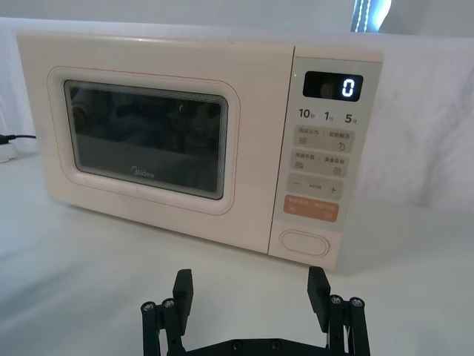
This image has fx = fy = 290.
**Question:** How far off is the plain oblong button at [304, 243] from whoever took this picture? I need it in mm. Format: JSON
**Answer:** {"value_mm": 341}

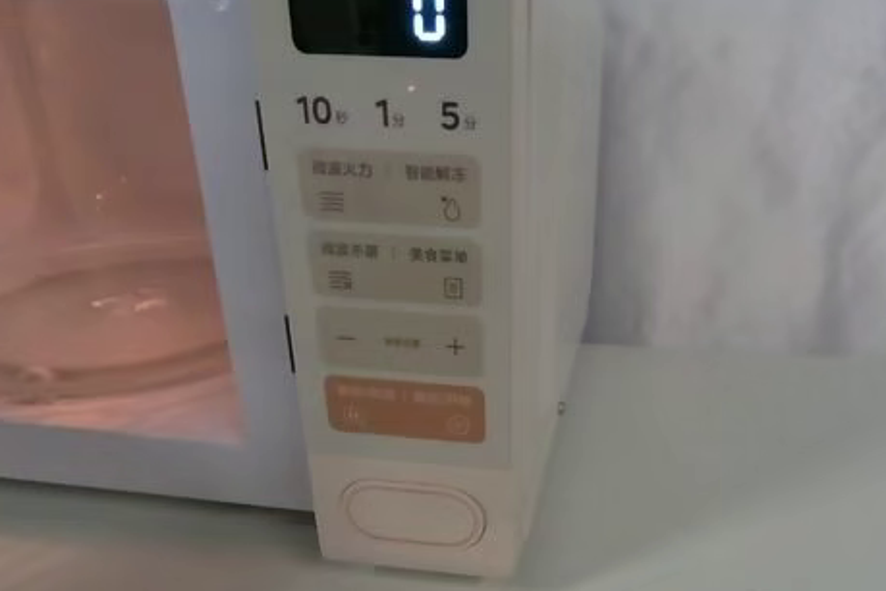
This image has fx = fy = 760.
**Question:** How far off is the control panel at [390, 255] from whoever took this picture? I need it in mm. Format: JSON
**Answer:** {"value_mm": 247}

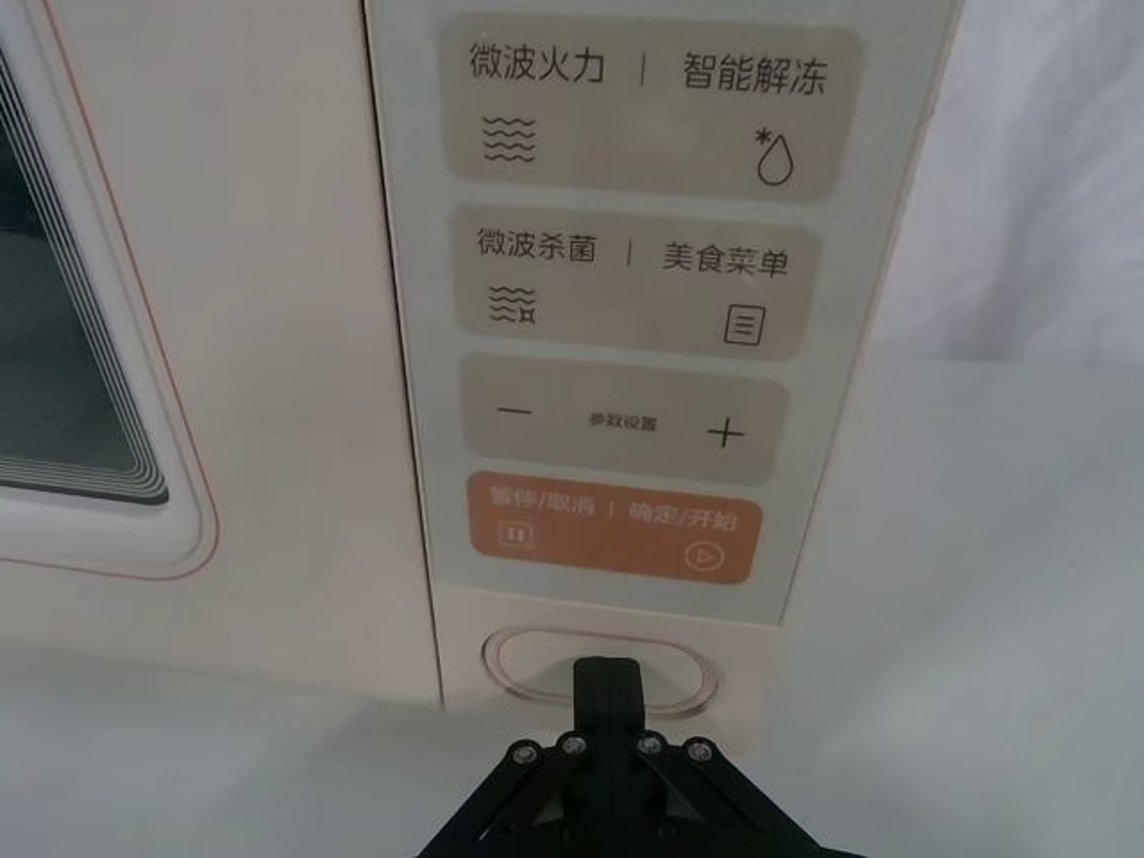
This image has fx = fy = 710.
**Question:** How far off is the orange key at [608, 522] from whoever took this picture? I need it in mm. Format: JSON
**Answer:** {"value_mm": 142}

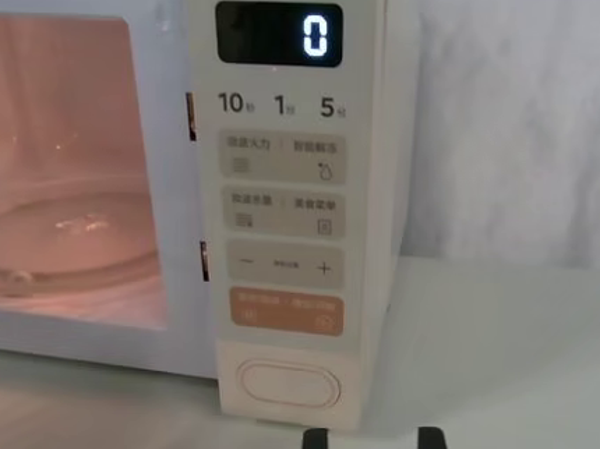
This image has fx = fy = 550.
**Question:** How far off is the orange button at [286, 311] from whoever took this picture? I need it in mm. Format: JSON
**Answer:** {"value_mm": 277}

